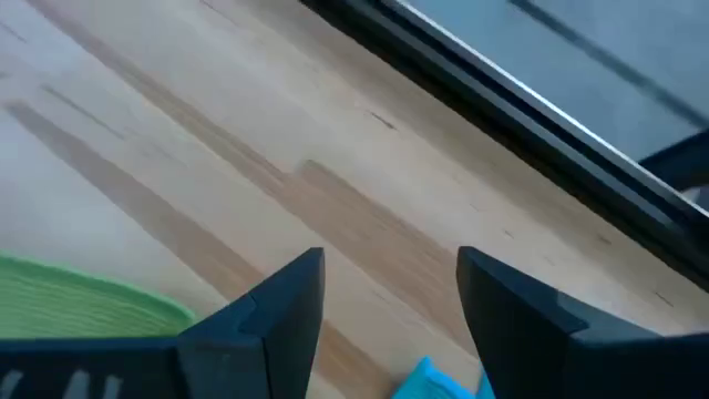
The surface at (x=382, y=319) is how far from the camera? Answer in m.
~0.151 m.
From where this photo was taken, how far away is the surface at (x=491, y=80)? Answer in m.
~0.183 m.
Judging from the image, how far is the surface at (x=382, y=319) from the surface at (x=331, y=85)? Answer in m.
~0.117 m.
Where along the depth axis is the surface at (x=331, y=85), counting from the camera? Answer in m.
~0.186 m.
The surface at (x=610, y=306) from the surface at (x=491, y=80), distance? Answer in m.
~0.123 m.
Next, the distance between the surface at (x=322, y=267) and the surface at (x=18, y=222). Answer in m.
~0.134 m.
